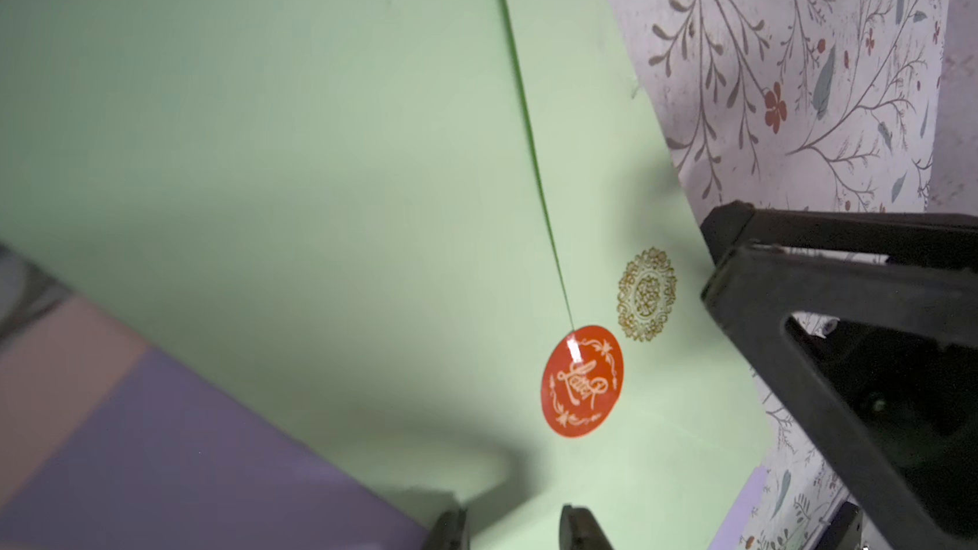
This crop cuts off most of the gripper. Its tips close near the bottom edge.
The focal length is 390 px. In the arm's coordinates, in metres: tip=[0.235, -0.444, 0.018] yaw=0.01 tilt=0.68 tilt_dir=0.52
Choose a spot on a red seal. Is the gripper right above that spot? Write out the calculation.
Red seal: pixel (583, 381)
Where the gripper would land: (524, 527)
Offset right in the image ≈ 0.017 m
Offset up in the image ≈ 0.032 m
Image right, in the arm's axes = (cos(yaw), sin(yaw)) = (cos(0.01), sin(0.01)) = (1.000, 0.010)
Image up, in the arm's axes = (-sin(yaw), cos(yaw)) = (-0.010, 1.000)
Move = offset right × image right + offset up × image up = 0.017 × (1.000, 0.010) + 0.032 × (-0.010, 1.000) = (0.017, 0.032) m
Target = tip + move = (0.235, -0.444) + (0.017, 0.032) = (0.252, -0.412) m
Distance to move = √(0.017² + 0.032²) = 0.036 m
Lined up (within 0.02 m)? 0.036 ≥ 0.02, so no
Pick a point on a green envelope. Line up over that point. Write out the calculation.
Green envelope: pixel (296, 174)
Where the gripper would land: (524, 527)
Offset right in the image ≈ -0.042 m
Offset up in the image ≈ 0.074 m
Image right, in the arm's axes = (cos(yaw), sin(yaw)) = (cos(0.01), sin(0.01)) = (1.000, 0.010)
Image up, in the arm's axes = (-sin(yaw), cos(yaw)) = (-0.010, 1.000)
Move = offset right × image right + offset up × image up = -0.042 × (1.000, 0.010) + 0.074 × (-0.010, 1.000) = (-0.043, 0.074) m
Target = tip + move = (0.235, -0.444) + (-0.043, 0.074) = (0.192, -0.370) m
Distance to move = √((-0.043)² + 0.074²) = 0.086 m
Lined up before moving (within 0.02 m)? 0.086 ≥ 0.02, so no
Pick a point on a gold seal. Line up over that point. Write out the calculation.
Gold seal: pixel (646, 293)
Where the gripper would land: (524, 527)
Offset right in the image ≈ 0.040 m
Offset up in the image ≈ 0.052 m
Image right, in the arm's axes = (cos(yaw), sin(yaw)) = (cos(0.01), sin(0.01)) = (1.000, 0.010)
Image up, in the arm's axes = (-sin(yaw), cos(yaw)) = (-0.010, 1.000)
Move = offset right × image right + offset up × image up = 0.040 × (1.000, 0.010) + 0.052 × (-0.010, 1.000) = (0.039, 0.052) m
Target = tip + move = (0.235, -0.444) + (0.039, 0.052) = (0.274, -0.392) m
Distance to move = √(0.039² + 0.052²) = 0.065 m
Lined up before moving (within 0.02 m)? 0.065 ≥ 0.02, so no
